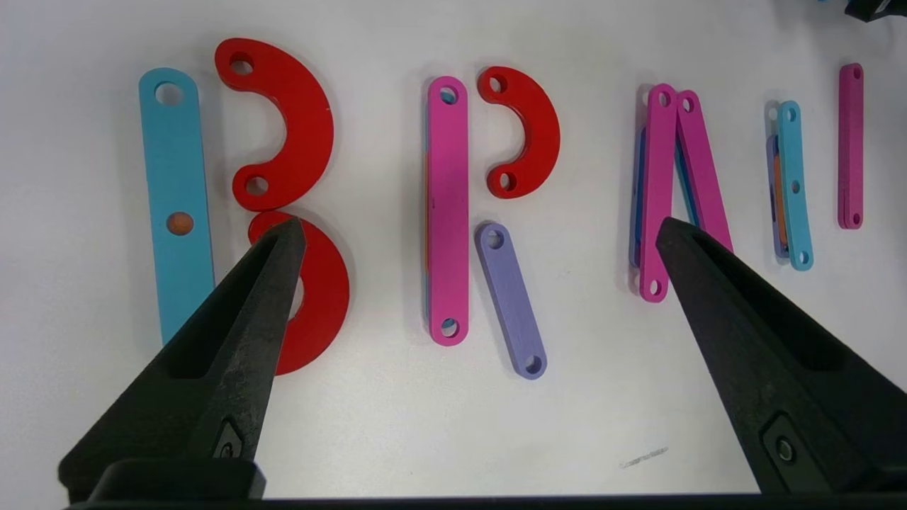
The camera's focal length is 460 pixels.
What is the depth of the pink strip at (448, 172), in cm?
22.3
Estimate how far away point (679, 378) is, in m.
0.297
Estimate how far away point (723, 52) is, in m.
0.307
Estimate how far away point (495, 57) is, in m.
0.243
